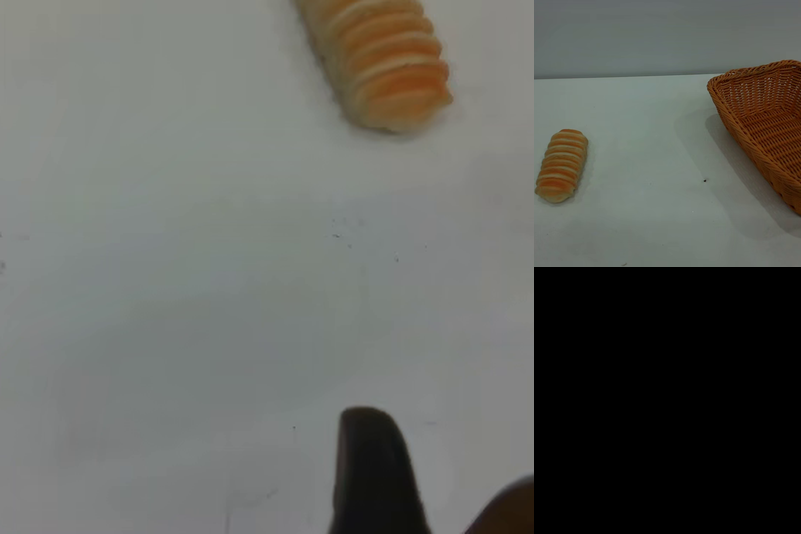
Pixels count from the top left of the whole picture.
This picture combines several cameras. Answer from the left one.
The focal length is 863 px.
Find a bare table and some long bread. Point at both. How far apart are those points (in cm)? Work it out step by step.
Bare table: pixel (113, 348), depth ≈ 45.9 cm
Long bread: pixel (371, 26), depth ≈ 49.4 cm
Gap in the image plane ≈ 23.0 cm
Depth gap = 49.4 − 45.9 = 3.5 cm
Distance = √(gap in the image plane² + depth gap²) = √(23.0² + 3.5²) = 23.3 cm
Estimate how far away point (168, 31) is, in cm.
55.6
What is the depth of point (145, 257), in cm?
48.2
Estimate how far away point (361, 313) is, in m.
0.46
